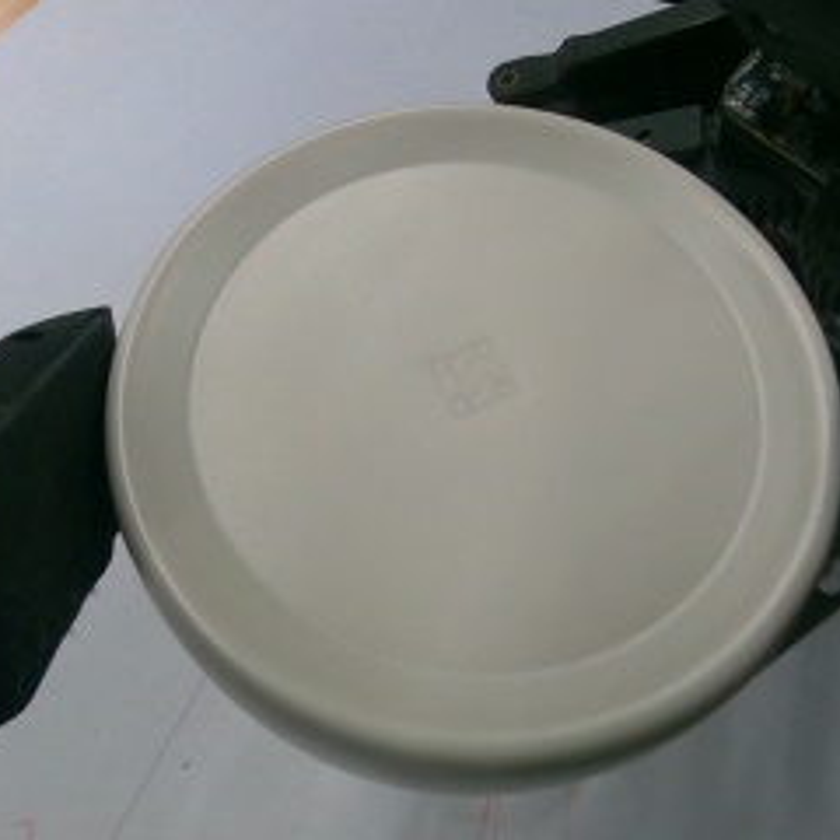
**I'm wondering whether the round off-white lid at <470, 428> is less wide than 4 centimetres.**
Nope.

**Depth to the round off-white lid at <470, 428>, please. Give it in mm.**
Approximately 83 millimetres.

